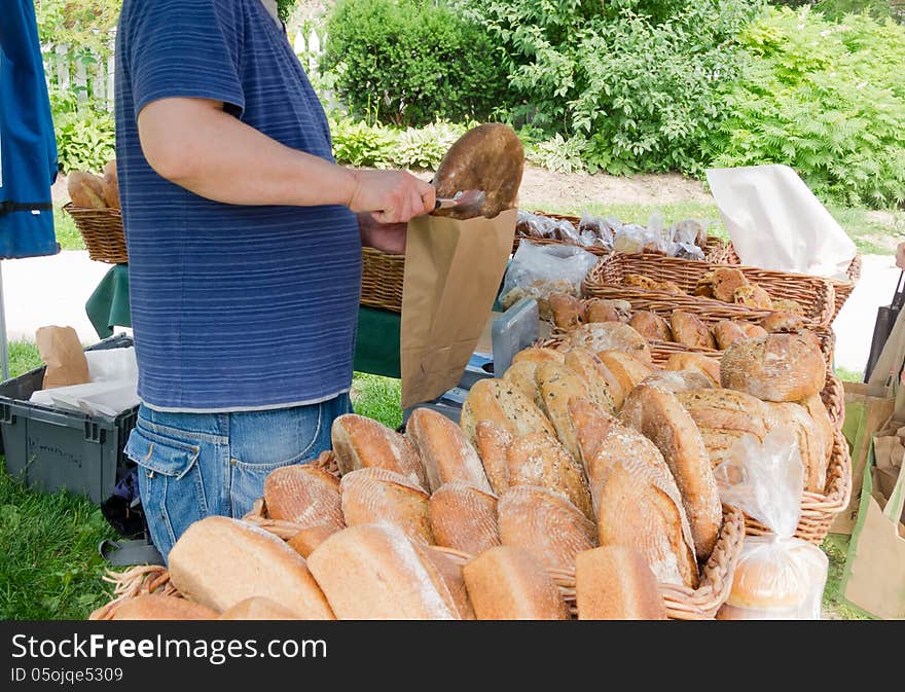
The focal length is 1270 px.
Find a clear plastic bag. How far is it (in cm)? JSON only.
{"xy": [773, 554], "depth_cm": 145.1}
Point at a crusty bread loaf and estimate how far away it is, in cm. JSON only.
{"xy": [680, 458], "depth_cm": 149.0}
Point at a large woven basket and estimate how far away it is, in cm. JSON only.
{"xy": [689, 279], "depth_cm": 285.9}
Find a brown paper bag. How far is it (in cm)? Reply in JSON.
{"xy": [447, 297], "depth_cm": 194.2}
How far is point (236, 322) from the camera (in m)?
1.78
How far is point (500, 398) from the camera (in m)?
1.66
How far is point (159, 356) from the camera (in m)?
1.80
